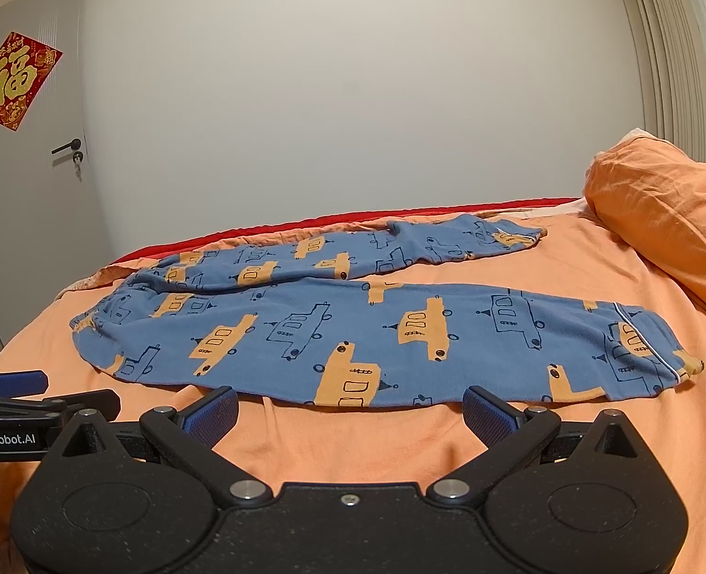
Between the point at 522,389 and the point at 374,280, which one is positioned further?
the point at 374,280

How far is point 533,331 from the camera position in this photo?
26.0 cm

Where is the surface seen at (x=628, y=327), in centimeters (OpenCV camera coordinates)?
(24.2, 3.1, 23.1)

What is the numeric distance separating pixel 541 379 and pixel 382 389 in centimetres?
11.1

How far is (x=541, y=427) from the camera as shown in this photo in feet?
0.236

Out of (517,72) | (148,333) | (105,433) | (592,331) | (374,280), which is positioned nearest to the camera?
(105,433)

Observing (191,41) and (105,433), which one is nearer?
(105,433)

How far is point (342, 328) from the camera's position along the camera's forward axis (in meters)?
0.295

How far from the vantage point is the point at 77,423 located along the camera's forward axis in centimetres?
6.3

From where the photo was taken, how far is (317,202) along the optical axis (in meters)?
1.482

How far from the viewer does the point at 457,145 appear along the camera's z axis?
4.830ft

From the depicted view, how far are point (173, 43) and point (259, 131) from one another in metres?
0.614

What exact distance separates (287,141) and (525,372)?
1381mm

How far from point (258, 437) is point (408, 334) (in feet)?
0.467

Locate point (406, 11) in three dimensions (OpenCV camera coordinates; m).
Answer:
(0.237, -1.234, 1.175)

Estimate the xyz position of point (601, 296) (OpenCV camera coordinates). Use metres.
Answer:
(0.267, 0.006, 0.303)

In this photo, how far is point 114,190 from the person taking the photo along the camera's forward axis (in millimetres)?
1292

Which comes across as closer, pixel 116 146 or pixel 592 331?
pixel 592 331

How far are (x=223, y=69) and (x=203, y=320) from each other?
1346 millimetres

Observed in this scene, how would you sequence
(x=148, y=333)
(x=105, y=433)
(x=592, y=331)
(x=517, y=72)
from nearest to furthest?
(x=105, y=433) < (x=592, y=331) < (x=148, y=333) < (x=517, y=72)

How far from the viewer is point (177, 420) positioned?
0.082m

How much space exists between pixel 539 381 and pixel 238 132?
144.4 centimetres

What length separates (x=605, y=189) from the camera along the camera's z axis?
18.19 inches
